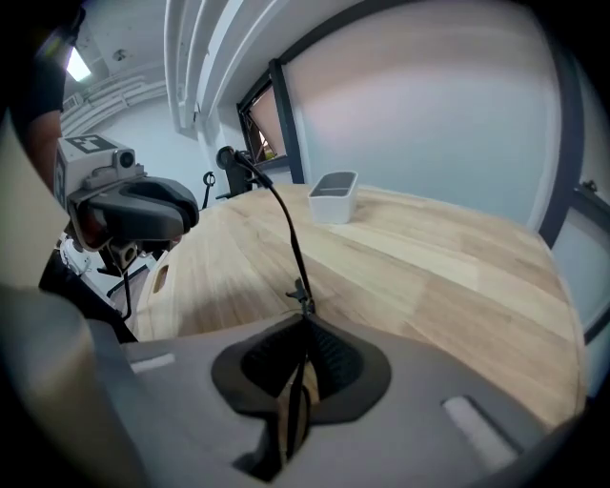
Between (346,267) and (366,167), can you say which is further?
(366,167)

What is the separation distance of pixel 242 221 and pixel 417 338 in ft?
1.58

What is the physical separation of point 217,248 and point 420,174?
0.95m

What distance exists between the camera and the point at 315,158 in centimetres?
109.3

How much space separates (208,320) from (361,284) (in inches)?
8.00

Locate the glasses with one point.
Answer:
(293, 239)

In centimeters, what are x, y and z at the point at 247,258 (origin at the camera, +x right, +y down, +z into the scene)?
(-11.0, 3.0, 25.6)

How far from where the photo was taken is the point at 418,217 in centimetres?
26.9

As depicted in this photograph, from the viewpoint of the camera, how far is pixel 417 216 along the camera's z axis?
27.4 cm

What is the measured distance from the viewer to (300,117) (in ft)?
3.13

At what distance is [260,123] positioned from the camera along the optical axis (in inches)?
54.15

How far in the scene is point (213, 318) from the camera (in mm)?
154

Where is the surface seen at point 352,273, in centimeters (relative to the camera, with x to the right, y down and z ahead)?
(6.2, 4.1, 18.6)

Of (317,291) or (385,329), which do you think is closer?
(385,329)

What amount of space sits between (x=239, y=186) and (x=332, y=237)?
3.459 feet

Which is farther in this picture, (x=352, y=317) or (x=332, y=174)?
(x=332, y=174)

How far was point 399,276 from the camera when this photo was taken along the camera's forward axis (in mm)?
162

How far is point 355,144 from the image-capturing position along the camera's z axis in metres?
0.79
